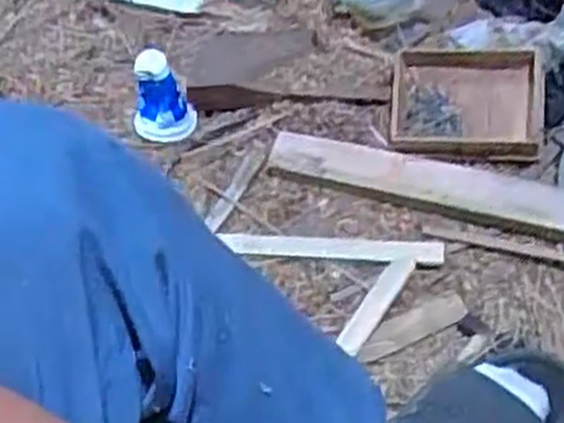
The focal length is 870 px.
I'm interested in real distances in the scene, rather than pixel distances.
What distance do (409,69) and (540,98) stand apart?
15.0cm

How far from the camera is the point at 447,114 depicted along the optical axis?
0.962 meters

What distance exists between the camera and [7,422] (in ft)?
0.913

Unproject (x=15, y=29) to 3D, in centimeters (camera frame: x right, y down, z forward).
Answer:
(-33.6, -22.8, 114.3)

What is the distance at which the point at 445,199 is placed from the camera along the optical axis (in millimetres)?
915

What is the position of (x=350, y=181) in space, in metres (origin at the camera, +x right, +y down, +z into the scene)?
(0.075, -0.032, 0.947)

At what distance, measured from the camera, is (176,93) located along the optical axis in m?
0.976

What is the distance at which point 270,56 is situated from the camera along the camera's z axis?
1.033 metres

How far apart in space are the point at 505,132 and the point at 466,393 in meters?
0.299

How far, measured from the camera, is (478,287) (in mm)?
870

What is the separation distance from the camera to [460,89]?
1.000 metres

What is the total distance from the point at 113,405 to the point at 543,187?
0.628 meters

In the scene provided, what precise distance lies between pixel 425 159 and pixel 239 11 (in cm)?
30.8

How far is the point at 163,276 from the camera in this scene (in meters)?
0.372

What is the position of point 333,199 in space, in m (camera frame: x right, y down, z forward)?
(0.056, -0.012, 0.940)

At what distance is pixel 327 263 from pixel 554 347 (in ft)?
0.804

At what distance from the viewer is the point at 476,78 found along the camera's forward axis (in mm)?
998

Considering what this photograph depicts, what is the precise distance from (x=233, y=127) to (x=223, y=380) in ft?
1.921
